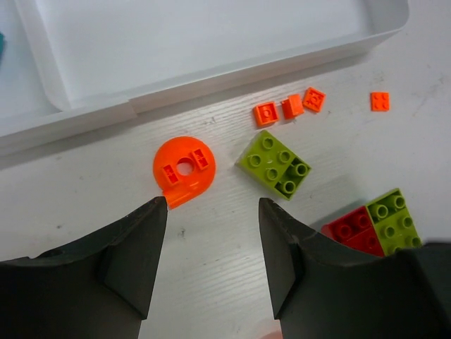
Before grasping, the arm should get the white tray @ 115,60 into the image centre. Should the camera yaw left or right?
Left
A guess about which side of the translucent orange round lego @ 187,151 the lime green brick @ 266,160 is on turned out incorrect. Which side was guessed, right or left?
Left
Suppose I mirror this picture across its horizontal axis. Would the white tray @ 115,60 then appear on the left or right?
Left
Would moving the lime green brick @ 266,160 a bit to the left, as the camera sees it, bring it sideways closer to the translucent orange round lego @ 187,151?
Yes
